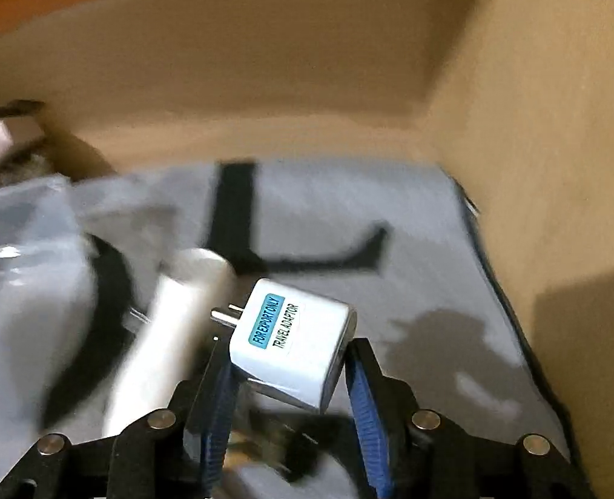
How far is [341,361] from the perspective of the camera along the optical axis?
11.1 centimetres

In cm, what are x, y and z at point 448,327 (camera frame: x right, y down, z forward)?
(9.7, 5.3, 23.8)

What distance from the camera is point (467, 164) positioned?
283 mm

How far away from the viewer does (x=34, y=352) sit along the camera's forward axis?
21.2 cm

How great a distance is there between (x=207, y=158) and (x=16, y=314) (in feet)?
0.846

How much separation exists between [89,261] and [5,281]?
9.3cm

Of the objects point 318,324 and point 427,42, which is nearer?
point 318,324

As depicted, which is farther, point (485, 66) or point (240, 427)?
point (485, 66)

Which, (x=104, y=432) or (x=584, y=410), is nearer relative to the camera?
(x=584, y=410)

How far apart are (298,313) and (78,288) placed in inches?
9.19

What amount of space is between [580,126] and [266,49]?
0.280 m

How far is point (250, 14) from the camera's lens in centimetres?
29.5

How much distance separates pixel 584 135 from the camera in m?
0.143

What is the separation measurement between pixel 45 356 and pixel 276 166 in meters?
0.263

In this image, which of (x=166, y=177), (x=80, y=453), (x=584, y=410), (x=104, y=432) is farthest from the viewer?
(x=166, y=177)

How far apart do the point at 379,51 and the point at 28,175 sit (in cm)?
37.9

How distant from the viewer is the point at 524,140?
19.8cm

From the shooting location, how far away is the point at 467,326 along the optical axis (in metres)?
0.237

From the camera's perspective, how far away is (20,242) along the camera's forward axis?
0.260 metres

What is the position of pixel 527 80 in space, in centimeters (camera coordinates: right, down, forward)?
(13.6, -10.5, 18.4)

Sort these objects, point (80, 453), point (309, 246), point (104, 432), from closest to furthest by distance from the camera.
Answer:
point (80, 453) < point (104, 432) < point (309, 246)

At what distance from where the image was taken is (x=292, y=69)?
13.26 inches

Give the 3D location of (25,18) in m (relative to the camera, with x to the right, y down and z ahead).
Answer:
(-0.290, -0.247, 0.250)
